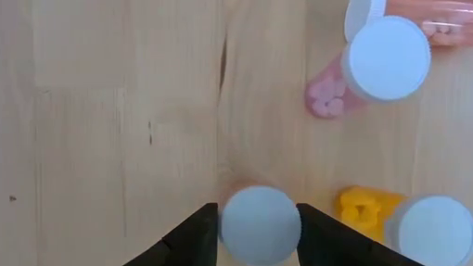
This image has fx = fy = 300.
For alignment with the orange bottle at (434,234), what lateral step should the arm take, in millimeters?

60 millimeters right.

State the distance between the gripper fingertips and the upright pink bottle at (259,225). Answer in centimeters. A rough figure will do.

~1 centimeter.

